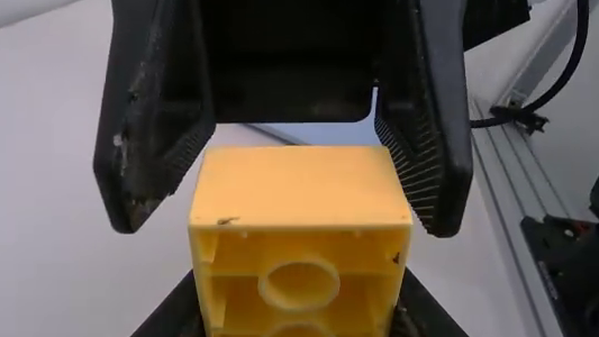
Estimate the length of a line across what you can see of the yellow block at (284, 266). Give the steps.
Real span ≈ 3.3 cm
Endpoints: (192, 266), (405, 266)
Span in pixels = 405 - 192 = 213 px
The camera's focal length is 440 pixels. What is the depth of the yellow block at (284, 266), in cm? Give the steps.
Distance = focal length · real span / span in pixels = 440 · 3.3 / 213 = 6.8 cm
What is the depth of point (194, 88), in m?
0.120
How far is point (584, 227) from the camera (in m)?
0.542
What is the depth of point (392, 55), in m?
0.101
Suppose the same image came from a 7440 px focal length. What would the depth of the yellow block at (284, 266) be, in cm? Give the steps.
Distance = focal length · real span / span in pixels = 7440 · 3.3 / 213 = 115.3 cm
